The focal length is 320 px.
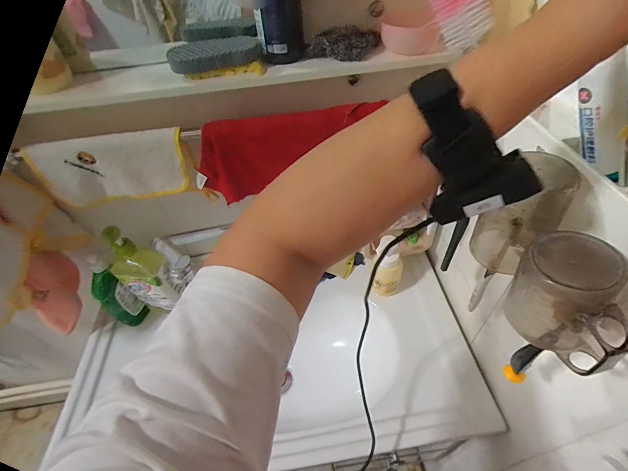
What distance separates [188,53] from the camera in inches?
17.42

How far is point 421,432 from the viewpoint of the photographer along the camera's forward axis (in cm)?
56.2

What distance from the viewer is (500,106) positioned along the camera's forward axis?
0.181 m

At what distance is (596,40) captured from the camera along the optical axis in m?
0.160

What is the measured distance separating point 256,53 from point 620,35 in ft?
1.300

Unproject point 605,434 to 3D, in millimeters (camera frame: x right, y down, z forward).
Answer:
(329, 224, 365)

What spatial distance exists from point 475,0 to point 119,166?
0.539 metres

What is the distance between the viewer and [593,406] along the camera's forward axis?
1.221 feet

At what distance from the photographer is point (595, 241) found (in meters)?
0.255

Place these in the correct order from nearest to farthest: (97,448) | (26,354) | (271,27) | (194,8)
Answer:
(97,448) → (271,27) → (26,354) → (194,8)

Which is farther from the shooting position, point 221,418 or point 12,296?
point 12,296

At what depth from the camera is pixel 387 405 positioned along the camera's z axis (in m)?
0.602

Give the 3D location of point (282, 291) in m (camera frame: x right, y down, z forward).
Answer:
(-0.023, 0.042, 0.240)

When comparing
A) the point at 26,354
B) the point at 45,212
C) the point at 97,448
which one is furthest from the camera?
the point at 26,354

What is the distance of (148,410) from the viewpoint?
167 millimetres

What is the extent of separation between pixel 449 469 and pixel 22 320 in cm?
130.9

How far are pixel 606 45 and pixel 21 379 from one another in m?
1.688

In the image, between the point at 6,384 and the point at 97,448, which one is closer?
the point at 97,448

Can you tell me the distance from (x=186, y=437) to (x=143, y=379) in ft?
0.134

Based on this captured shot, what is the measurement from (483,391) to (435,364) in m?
0.091

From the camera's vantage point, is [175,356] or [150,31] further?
[150,31]

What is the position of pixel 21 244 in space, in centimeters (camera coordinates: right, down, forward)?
(-54.7, 1.7, 60.4)

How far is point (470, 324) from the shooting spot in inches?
25.91
